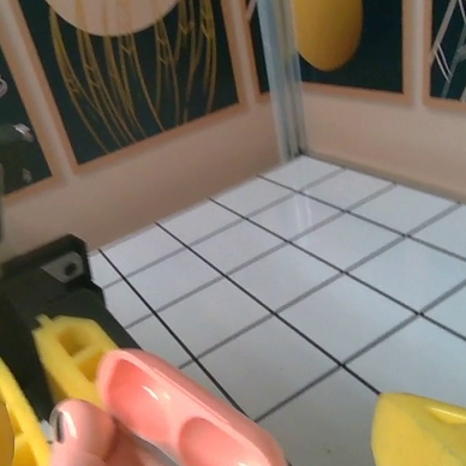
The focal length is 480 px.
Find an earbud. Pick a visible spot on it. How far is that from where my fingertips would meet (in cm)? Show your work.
Where the fingertips would meet: pixel (189, 422), depth ~ 9.3 cm
Earbud: pixel (84, 431), depth ~ 11.5 cm
Forward = object depth - fingertip depth = 11.5 - 9.3 = 2.2 cm
Right of the fingertips ~ -2.5 cm
Down from the fingertips ~ 1.1 cm
Distance = sqrt(forward**2 + right**2 + down**2) = sqrt(2.2**2 + (-2.5)**2 + 1.1**2) = 3.5 cm
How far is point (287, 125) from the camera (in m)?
0.878
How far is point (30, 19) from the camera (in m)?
0.645
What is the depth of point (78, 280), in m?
0.196
